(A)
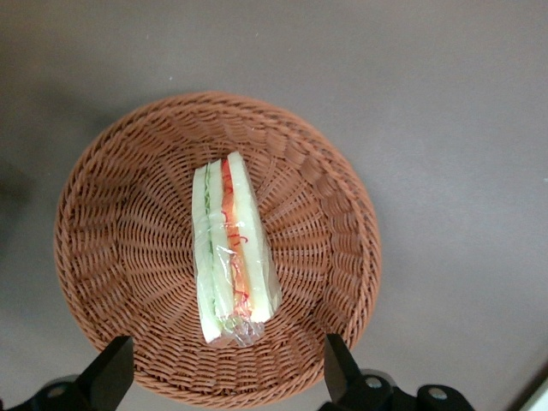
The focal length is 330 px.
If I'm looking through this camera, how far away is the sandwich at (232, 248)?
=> 0.246 m.
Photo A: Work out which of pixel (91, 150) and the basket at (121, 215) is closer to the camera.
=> Pixel (91, 150).
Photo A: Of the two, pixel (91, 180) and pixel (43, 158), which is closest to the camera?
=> Pixel (91, 180).
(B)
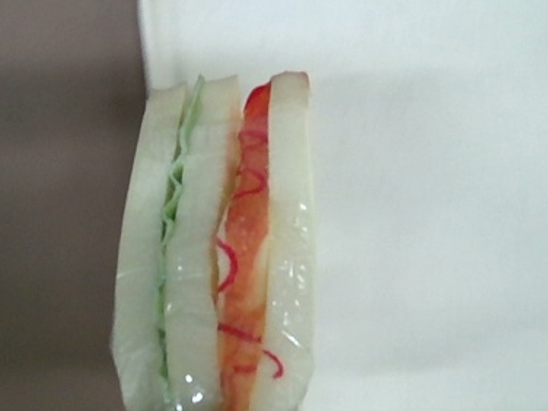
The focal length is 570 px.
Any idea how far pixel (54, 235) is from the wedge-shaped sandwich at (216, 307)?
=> 0.179 m.
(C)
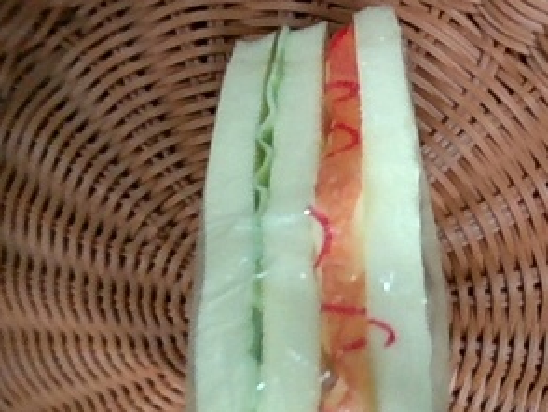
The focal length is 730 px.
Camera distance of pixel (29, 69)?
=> 0.237 m.
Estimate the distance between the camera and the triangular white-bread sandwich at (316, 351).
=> 0.145 m.
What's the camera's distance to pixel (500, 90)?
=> 0.201 m.
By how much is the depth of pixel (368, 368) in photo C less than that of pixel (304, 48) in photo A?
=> 0.162 m.
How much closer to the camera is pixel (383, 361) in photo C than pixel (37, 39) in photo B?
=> 0.103 m.
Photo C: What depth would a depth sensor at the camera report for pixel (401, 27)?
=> 0.204 m.
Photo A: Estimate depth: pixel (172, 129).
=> 0.288 m.
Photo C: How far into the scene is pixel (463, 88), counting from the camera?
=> 0.205 m.
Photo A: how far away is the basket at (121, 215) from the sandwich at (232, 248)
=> 0.152 m.
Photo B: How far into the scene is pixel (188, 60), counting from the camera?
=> 0.245 m.
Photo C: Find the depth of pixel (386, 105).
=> 0.165 m.
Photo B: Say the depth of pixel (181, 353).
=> 0.120 m.
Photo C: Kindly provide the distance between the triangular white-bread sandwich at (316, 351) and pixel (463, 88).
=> 0.099 m.
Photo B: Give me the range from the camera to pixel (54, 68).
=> 0.250 m.
